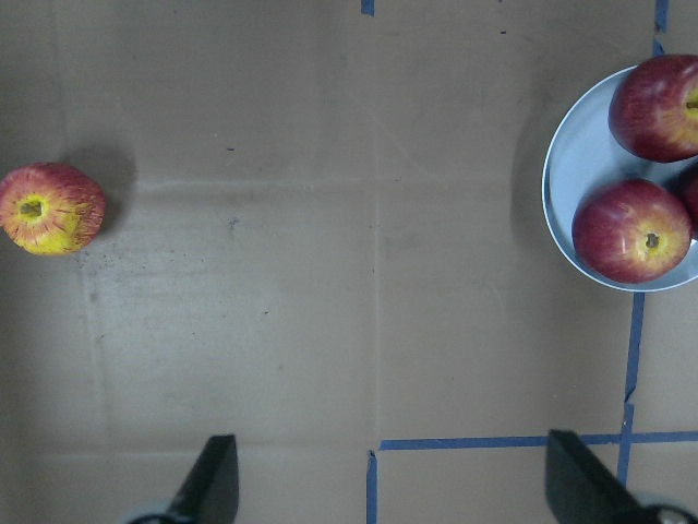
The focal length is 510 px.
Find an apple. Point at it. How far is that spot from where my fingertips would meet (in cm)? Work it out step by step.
Where the fingertips would meet: at (389, 446), depth ≈ 16.0 cm
Apple: at (51, 204), depth ≈ 36.5 cm
Forward = object depth - fingertip depth = 36.5 - 16.0 = 20.5 cm
Right of the fingertips ≈ -22.8 cm
Down from the fingertips ≈ -10.0 cm
Total distance = sqrt(forward^2 + right^2 + down^2) = sqrt(20.5^2 + (-22.8)^2 + (-10.0)^2) = 32.3 cm
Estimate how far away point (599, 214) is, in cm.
38.4
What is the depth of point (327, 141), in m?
0.420
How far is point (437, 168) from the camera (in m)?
0.426
